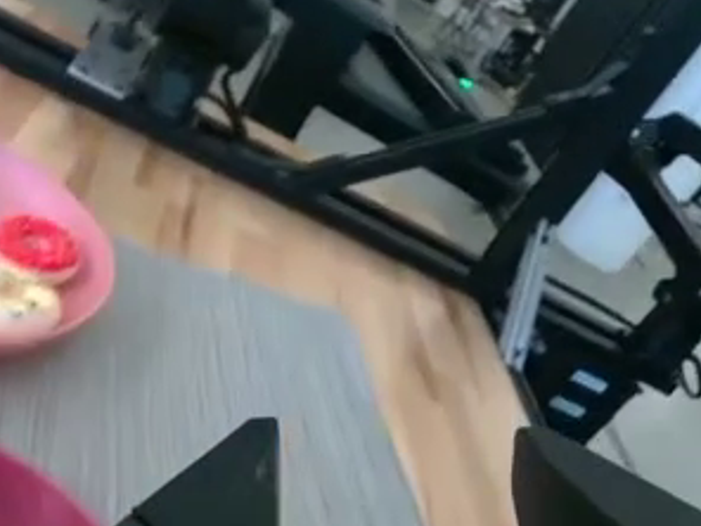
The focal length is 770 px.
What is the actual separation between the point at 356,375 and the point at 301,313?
0.06 meters

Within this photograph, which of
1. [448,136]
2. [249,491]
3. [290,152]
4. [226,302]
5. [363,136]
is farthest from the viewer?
[363,136]

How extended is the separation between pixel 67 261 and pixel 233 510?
1.219 ft

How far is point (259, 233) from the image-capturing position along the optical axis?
64.2 cm

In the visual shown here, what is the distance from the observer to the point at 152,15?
63.1 cm

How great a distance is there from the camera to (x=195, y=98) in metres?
0.67

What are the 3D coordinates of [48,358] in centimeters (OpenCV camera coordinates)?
(-15.4, 4.9, 38.5)

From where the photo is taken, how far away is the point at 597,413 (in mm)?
866

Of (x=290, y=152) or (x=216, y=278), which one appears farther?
(x=290, y=152)

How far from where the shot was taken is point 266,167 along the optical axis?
2.317ft

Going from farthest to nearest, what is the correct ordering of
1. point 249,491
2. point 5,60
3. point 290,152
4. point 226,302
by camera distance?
1. point 290,152
2. point 5,60
3. point 226,302
4. point 249,491

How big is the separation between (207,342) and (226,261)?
10.9 cm

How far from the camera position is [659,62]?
67.6 centimetres

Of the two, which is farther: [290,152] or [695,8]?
[290,152]

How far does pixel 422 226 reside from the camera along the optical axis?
0.82 m

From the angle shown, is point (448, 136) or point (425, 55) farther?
point (425, 55)

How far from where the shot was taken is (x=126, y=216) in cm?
54.7

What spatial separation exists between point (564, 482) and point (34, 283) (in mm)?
354

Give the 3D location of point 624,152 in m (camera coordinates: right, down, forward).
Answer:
(0.262, -0.105, 0.749)

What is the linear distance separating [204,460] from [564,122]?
2.226 feet

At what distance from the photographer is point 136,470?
0.36 m

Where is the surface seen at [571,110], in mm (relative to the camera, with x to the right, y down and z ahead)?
(200, -137, 708)

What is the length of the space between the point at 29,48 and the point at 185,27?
14.0cm
